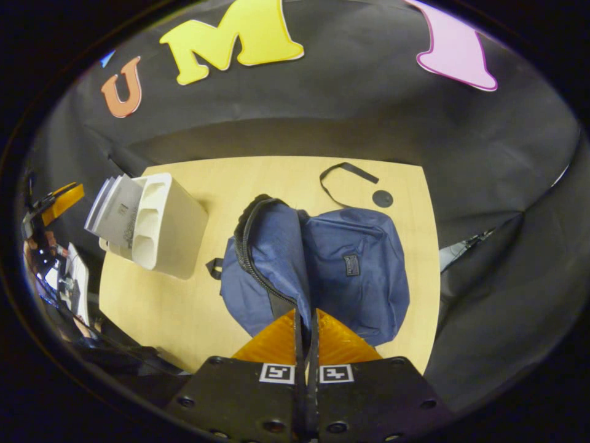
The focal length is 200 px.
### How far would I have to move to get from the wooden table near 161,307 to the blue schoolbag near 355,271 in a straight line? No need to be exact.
About 539 millimeters apart.

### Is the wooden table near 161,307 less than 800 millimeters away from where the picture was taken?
Yes.

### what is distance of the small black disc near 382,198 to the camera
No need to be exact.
The camera is 467 millimeters from the small black disc near 382,198.

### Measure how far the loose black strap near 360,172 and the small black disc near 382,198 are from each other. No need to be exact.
108 millimeters

